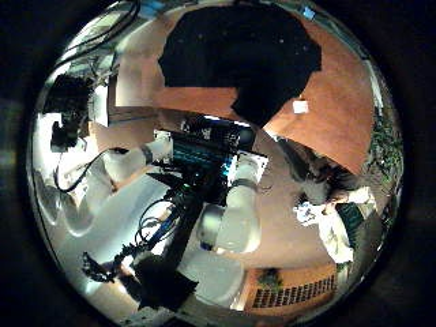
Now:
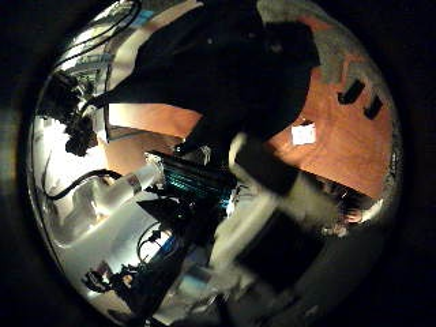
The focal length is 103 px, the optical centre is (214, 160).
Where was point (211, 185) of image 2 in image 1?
[216, 155]
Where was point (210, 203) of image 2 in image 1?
[214, 171]
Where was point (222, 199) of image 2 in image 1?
[224, 166]
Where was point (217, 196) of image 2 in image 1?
[219, 164]
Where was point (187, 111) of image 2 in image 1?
[203, 91]
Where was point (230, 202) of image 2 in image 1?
[232, 168]
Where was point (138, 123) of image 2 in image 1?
[152, 101]
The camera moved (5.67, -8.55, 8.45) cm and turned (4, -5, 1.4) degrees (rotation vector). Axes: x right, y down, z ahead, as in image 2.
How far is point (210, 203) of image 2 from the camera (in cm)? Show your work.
Same point in image 1: (214, 171)
Lens distortion: small
With the camera's turn undone = (214, 171) rotated by (-4, 5, -1.4) degrees = (223, 178)
Disparity in y = 178 − 203 = -25 px
Pixels from centre = 178 − 160 = 18 px
Depth = (focal length × move down − pixels from centre × move ahead) / disparity = (103 × (-8.55) − 18 × 8.45) / (-25) = (-880.65 − 152.1) / (-25) = -1032.75 / (-25) = 41.3 cm
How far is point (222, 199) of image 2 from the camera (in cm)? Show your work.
Same point in image 1: (224, 166)
Lens distortion: small
With the camera's turn undone = (224, 166) rotated by (-4, 5, -1.4) degrees = (234, 173)
Disparity in y = 173 − 199 = -26 px
Pixels from centre = 173 − 160 = 13 px
Depth = (focal length × move down − pixels from centre × move ahead) / disparity = (103 × (-8.55) − 13 × 8.45) / (-26) = (-880.65 − 109.85) / (-26) = -990.5 / (-26) = 38.1 cm
